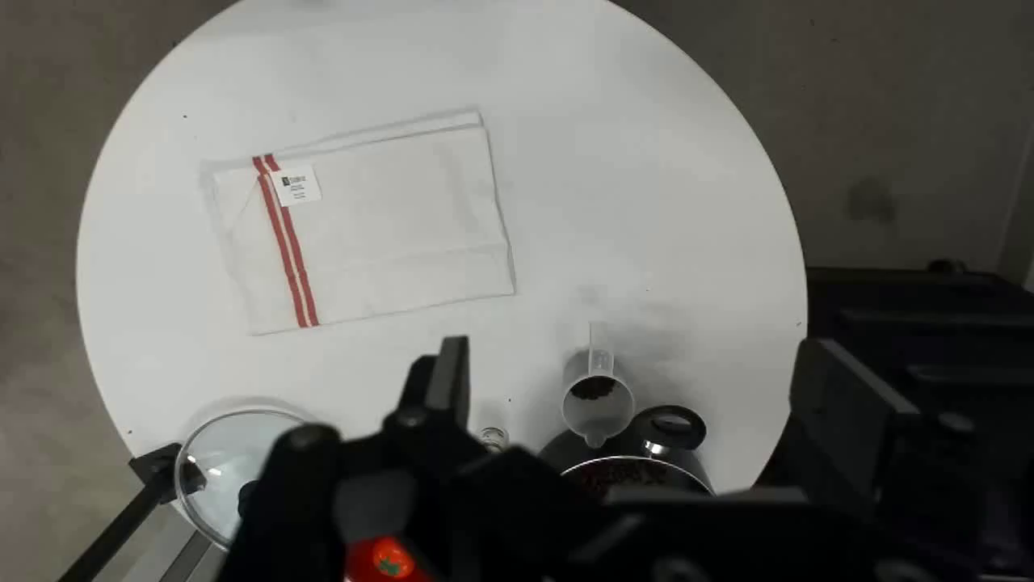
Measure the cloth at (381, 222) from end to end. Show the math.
Actual size ≈ 33.1 cm
Opposite edges: (223, 253), (495, 200)
Apparent size = √((495 - 223)² + (253 - 200)²) = 277 px
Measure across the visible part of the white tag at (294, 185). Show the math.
Actual size ≈ 4.9 cm
Opposite edges: (275, 189), (316, 181)
Apparent size = √((316 - 275)² + (189 - 181)²) = 42 px
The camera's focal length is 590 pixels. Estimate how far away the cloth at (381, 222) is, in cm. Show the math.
Distance = focal length · actual size / apparent size = 590 · 33.1 / 277 = 70.5 cm
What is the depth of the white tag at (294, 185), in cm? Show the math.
Distance = focal length · actual size / apparent size = 590 · 4.9 / 42 = 68.8 cm
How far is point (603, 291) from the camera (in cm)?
71.1
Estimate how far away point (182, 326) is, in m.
0.74
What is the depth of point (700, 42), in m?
1.33
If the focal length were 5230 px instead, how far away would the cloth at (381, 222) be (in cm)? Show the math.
Distance = focal length · actual size / apparent size = 5230 · 33.1 / 277 = 625.0 cm
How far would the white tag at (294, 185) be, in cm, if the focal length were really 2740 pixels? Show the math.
Distance = focal length · actual size / apparent size = 2740 · 4.9 / 42 = 319.7 cm
